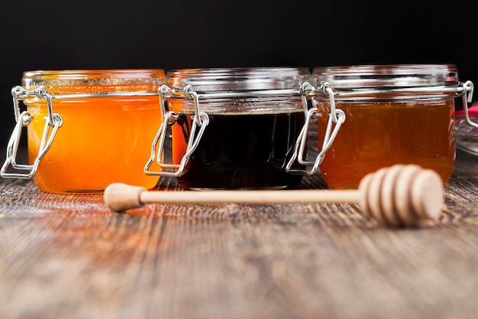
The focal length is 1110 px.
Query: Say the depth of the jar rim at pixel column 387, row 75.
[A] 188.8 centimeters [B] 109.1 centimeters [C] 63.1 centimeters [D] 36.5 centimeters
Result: [C]
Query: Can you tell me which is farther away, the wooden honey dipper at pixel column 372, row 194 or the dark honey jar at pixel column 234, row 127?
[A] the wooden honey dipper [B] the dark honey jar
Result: [B]
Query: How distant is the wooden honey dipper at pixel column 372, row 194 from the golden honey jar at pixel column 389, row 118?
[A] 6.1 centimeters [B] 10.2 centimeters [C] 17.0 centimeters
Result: [B]
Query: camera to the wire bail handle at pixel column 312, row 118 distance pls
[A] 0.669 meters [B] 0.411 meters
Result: [A]
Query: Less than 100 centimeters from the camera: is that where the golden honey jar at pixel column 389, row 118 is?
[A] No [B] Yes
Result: [B]
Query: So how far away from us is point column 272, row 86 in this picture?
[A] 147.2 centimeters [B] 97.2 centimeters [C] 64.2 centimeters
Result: [C]
